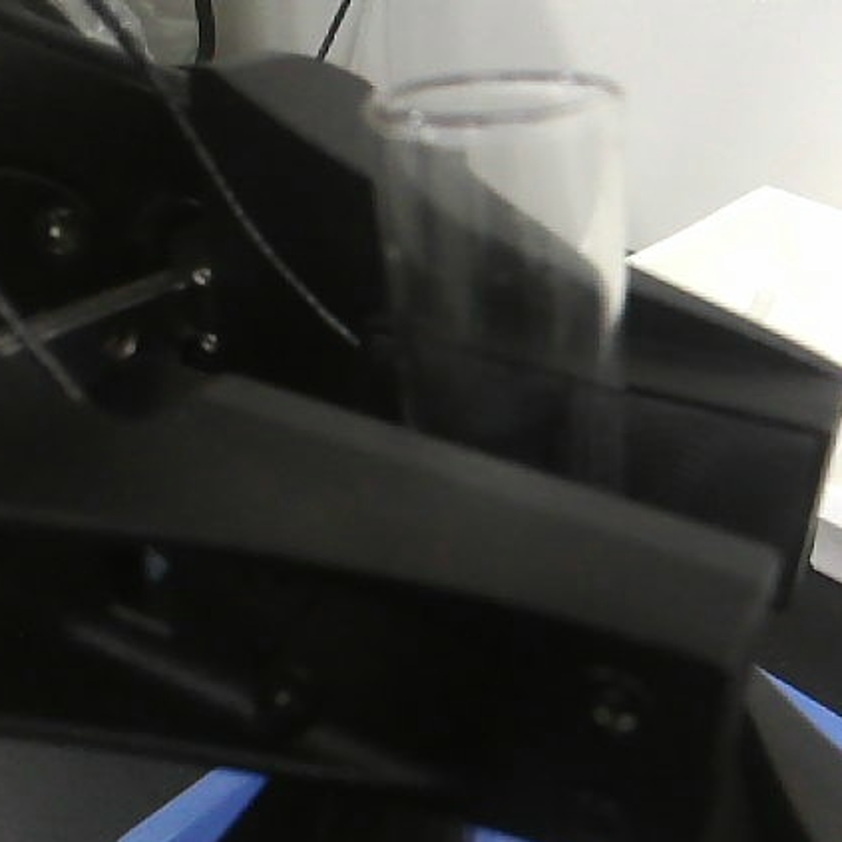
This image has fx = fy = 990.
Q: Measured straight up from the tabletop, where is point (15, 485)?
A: 33.4 cm
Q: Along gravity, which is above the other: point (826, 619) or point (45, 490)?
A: Point (45, 490)
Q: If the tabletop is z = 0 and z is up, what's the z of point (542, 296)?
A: 32.9 cm
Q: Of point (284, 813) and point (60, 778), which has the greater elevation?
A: Point (284, 813)
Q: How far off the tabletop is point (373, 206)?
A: 33.1 cm
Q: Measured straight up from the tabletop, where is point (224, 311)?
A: 31.7 cm
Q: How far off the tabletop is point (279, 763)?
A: 31.4 cm
